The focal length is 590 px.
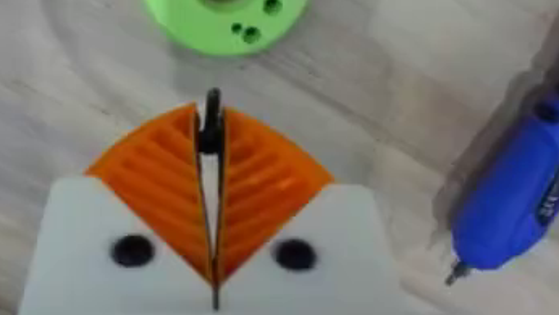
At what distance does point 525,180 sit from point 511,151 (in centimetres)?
1.9

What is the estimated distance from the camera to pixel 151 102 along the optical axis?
0.347 metres

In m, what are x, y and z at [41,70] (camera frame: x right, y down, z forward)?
(-0.139, -0.050, 0.328)

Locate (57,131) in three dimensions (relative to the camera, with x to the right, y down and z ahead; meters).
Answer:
(-0.137, -0.015, 0.351)

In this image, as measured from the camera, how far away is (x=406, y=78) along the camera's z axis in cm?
35.8

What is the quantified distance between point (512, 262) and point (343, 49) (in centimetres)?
20.9

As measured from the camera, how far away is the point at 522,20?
1.136 ft

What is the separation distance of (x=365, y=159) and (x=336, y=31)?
0.090 meters

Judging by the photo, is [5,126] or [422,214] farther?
[422,214]

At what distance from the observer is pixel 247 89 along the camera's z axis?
1.148ft

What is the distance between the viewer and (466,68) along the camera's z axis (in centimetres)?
35.9

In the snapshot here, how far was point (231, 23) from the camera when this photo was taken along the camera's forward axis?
1.000 ft

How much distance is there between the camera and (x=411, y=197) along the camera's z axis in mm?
407

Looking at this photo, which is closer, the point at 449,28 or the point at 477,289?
the point at 449,28

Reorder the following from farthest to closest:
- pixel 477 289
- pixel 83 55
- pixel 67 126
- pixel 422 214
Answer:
pixel 477 289 → pixel 422 214 → pixel 67 126 → pixel 83 55

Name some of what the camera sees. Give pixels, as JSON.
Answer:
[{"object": "thin dark screw", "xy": [209, 128]}]

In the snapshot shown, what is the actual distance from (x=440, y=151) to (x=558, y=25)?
0.322ft

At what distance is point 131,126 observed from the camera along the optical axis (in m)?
0.355
